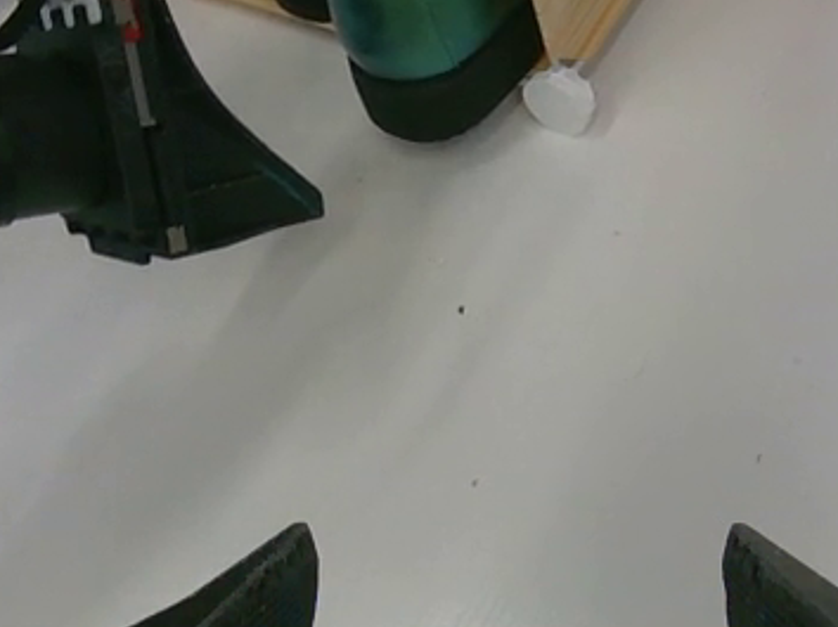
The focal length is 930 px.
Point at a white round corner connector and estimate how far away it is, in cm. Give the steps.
Position in the image: (557, 95)
Edges: (524, 100), (595, 100)
Size in pixels = 595 − 524 = 71 px
Actual size ≈ 3.6 cm
Distance = focal length × actual size / size in pixels = 930 × 3.6 / 71 = 47.2 cm
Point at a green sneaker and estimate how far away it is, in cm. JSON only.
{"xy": [429, 1], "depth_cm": 40.7}
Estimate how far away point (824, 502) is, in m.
0.365
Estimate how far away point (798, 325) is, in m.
0.399
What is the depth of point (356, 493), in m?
0.410
